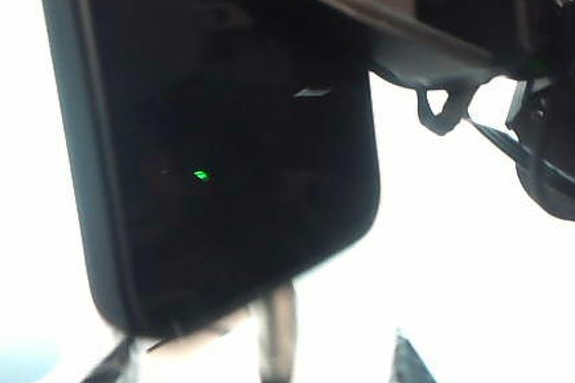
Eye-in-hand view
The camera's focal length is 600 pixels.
Q1. Left/right offset of the black phone at (220, 131) with respect to the end effector? Give it in metres.
A1. 0.009 m to the left.

Q2. How far must you still advance to be level with the black phone at (220, 131)?
A) 0.028 m
B) 0.060 m
A2. A

Q3. For the tool to point directly at the black phone at (220, 131), does it move up or down in the camera picture?
A) up
B) down
A3. A

